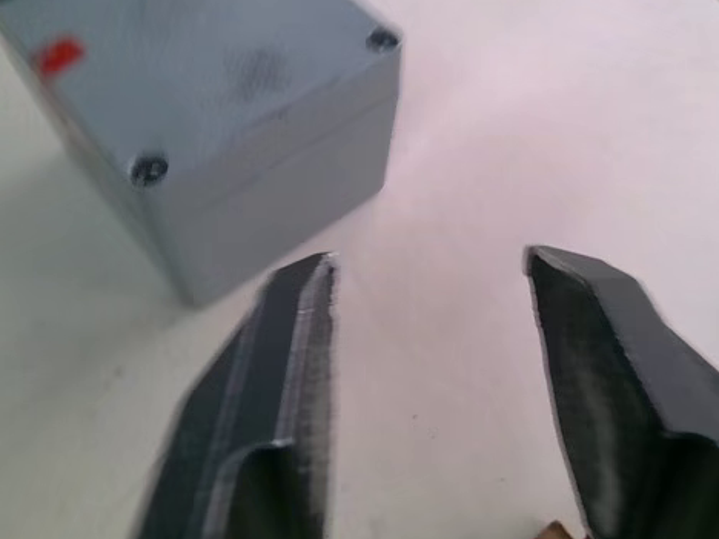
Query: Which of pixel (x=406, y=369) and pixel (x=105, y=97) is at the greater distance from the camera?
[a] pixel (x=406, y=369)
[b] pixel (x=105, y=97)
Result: a
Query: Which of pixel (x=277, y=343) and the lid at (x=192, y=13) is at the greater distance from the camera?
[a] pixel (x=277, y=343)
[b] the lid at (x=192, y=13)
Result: b
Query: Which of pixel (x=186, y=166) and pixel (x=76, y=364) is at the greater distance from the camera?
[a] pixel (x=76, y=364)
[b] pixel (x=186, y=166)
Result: a
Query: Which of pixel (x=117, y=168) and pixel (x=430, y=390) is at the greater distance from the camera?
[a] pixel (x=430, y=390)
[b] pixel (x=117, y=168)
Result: a
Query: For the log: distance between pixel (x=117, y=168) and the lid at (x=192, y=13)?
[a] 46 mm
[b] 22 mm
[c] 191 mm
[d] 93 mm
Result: a
